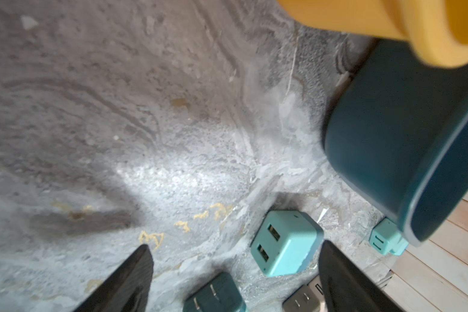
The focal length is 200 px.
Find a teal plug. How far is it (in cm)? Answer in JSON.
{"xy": [287, 241], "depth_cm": 14.0}
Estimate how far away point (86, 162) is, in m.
0.081
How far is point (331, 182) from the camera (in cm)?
18.9
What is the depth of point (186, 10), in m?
0.078
